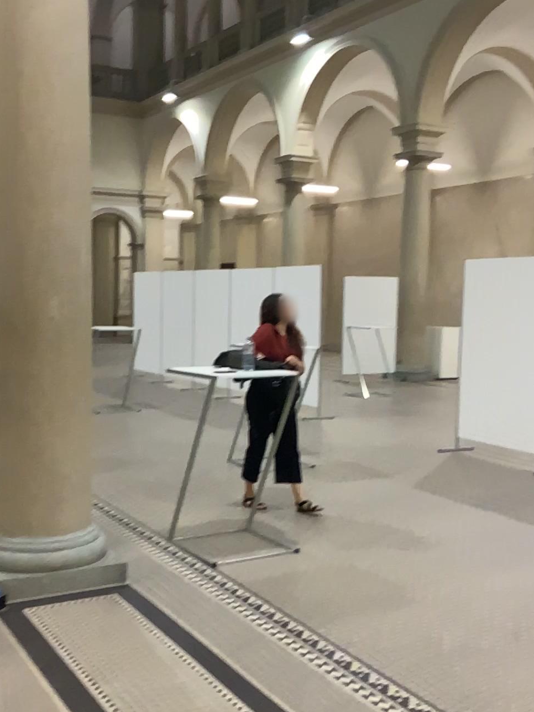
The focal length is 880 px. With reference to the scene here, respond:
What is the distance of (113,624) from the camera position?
4045mm

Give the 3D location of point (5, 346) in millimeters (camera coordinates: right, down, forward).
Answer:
(-1335, -49, 4481)

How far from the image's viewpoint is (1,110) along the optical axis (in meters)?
4.42

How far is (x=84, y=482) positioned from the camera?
4.66 m

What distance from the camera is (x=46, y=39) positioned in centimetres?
437

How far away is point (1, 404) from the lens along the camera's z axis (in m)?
4.53

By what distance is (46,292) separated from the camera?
4.47 metres

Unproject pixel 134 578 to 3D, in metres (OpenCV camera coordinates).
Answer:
(-0.71, 1.19, 4.68)

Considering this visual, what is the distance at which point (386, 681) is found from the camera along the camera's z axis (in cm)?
355

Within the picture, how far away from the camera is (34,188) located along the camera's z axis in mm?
4422

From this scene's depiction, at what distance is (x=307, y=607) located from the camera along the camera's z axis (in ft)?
14.4
